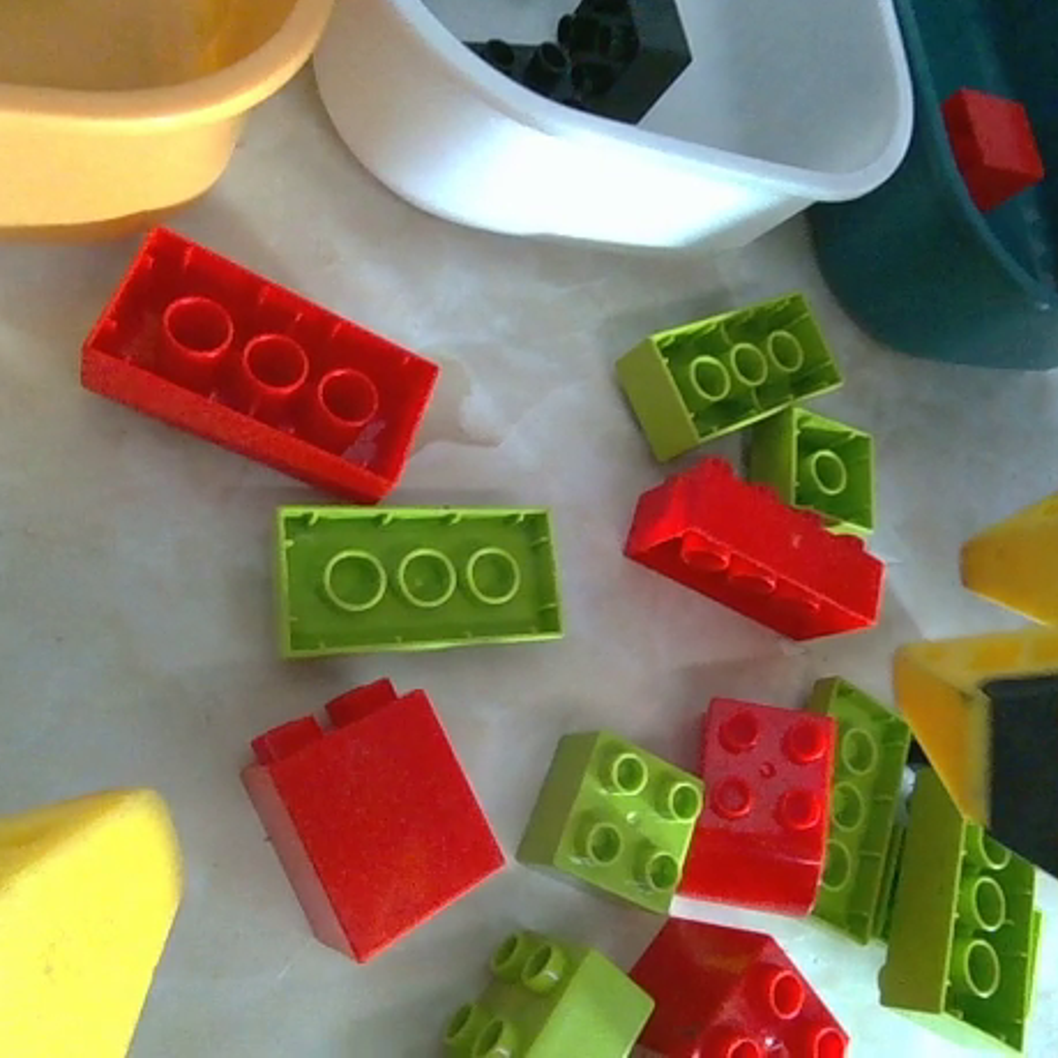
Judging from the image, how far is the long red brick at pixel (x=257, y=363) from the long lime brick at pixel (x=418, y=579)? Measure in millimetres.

57 mm

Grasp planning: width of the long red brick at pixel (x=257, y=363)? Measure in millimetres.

35 mm

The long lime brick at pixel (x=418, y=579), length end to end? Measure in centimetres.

6.2 cm

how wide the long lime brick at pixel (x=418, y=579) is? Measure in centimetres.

3.1 cm

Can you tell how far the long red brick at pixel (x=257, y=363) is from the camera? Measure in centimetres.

18.9 cm

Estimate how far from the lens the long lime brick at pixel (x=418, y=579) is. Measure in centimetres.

20.3 cm

